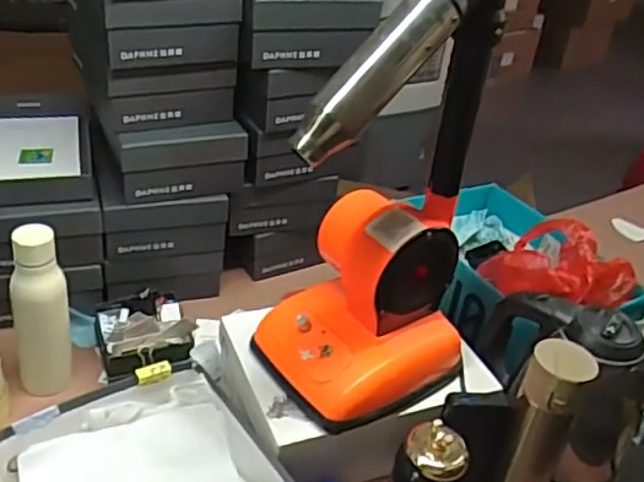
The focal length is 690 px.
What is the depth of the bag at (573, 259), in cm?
96.2
